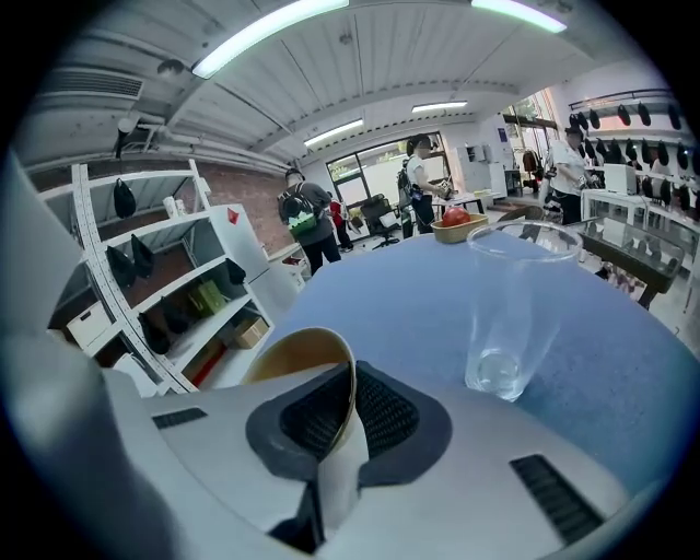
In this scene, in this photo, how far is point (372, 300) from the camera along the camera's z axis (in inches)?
12.45

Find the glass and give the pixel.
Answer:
[518, 307]

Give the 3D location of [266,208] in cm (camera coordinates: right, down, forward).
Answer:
(-175.6, -146.7, 295.2)

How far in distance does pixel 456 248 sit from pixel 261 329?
1704mm

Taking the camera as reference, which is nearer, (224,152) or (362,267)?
(362,267)

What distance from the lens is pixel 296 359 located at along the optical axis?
14.6 centimetres

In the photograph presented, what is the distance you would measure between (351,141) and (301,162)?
154.8cm

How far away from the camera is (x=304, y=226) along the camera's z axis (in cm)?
164.3

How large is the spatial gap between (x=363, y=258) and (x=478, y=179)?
17.463ft

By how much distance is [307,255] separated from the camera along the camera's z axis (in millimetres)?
2058

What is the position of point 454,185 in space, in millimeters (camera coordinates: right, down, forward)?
(3039, -2864, 4076)

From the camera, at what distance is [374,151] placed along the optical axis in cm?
401.5

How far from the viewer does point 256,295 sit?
1.58m

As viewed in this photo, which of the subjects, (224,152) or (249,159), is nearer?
(224,152)

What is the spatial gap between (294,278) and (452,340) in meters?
2.57

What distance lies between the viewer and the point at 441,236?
43.9 centimetres

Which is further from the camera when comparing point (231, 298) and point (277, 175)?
point (277, 175)

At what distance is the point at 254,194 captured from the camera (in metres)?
2.64
